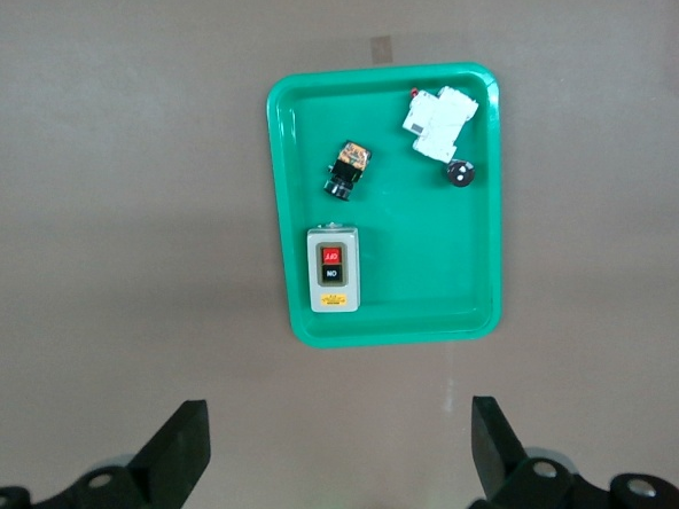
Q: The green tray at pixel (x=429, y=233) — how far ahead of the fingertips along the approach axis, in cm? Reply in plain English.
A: 39.7 cm forward.
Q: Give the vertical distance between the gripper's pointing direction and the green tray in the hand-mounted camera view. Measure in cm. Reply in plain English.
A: Go 3.4 cm up.
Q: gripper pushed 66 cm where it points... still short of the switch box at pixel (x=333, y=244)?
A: No
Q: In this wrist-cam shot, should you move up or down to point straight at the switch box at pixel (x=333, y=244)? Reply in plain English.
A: The answer is up.
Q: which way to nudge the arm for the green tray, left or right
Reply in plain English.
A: That's right.
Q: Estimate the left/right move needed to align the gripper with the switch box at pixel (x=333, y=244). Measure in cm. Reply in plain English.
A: About 3.3 cm to the left.
